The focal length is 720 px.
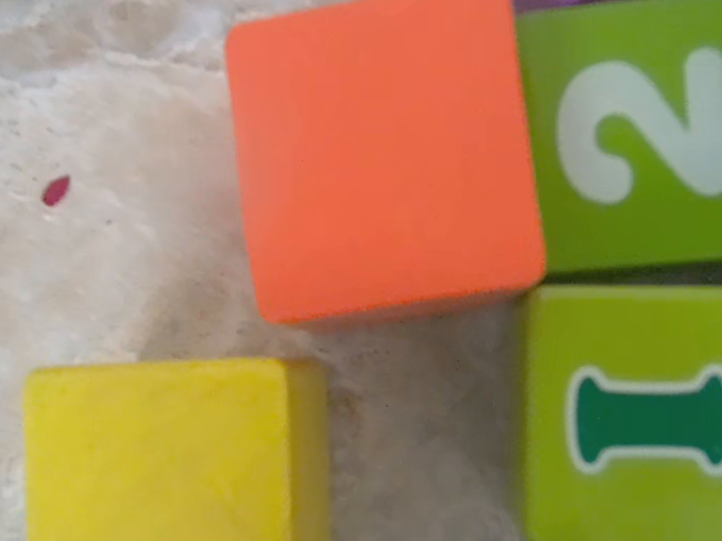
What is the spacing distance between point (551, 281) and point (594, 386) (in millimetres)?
15

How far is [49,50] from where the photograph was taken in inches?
4.50

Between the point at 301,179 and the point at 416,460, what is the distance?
46 millimetres

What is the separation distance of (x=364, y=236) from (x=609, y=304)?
0.03 meters

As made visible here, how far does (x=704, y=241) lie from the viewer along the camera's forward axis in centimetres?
8.5

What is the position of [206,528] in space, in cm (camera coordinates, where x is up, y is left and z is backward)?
(-2.6, 1.7, -7.4)

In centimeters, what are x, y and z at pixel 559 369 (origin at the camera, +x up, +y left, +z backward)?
(-1.1, -2.3, -8.2)

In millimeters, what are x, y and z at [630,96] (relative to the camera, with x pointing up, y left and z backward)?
(19, -32, -88)

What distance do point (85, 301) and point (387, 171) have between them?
59mm

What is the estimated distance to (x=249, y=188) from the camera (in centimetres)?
7.7

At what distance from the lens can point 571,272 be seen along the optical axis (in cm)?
9.0

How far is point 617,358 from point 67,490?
63 millimetres

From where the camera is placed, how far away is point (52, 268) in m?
0.11

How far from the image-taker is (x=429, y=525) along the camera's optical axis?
10.1 centimetres

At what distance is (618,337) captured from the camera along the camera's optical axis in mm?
82

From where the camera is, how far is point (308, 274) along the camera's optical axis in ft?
0.25

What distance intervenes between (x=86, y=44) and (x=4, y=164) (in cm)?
2.2

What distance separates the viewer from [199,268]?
4.27 inches
